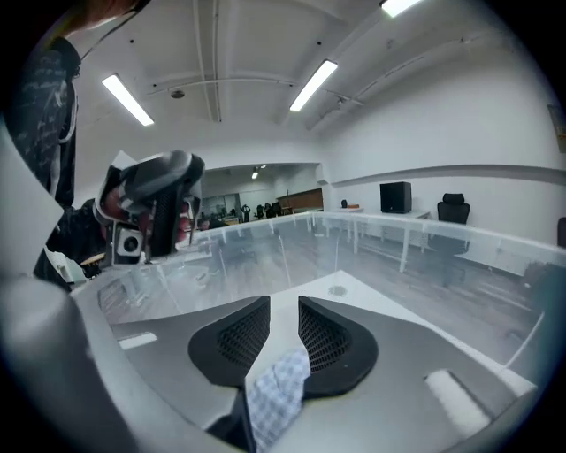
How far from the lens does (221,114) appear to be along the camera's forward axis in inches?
92.24

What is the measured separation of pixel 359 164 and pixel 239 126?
3.070 metres

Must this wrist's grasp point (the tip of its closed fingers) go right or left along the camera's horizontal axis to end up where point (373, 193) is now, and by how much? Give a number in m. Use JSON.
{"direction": "right", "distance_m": 2.051}

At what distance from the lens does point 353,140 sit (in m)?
2.578

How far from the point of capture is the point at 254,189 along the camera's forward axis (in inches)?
216.82

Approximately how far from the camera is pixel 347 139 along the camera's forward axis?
2.718 m

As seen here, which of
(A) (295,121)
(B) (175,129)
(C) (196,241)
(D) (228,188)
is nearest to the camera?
(C) (196,241)

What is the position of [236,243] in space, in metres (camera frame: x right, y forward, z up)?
(-0.125, 0.353, -0.035)

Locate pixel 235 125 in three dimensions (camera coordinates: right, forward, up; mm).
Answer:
(-1166, 2738, 2642)

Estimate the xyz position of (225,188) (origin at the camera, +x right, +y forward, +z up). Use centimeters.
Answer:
(-230.8, 510.8, 171.5)

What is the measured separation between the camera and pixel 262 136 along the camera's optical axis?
118.85 inches

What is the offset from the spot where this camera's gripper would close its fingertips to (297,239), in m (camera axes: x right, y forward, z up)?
(0.053, 0.298, 0.027)

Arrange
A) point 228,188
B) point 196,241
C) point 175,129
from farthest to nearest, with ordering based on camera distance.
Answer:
point 228,188
point 175,129
point 196,241

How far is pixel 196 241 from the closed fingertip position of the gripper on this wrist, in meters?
0.302

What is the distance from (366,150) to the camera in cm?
236.8

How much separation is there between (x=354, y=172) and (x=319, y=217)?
129.82 inches

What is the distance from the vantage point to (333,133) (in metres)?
3.015

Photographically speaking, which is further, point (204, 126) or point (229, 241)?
point (204, 126)

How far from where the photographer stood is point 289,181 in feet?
17.882

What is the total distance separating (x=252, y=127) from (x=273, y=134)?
1.914 feet

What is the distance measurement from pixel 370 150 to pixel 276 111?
2446 mm

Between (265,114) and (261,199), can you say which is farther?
(261,199)

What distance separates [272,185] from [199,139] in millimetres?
3536

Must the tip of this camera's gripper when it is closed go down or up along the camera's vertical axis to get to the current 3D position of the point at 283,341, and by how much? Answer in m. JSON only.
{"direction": "down", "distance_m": 0.245}

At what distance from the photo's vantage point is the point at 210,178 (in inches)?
188.88

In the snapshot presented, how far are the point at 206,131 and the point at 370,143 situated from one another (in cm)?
373.8
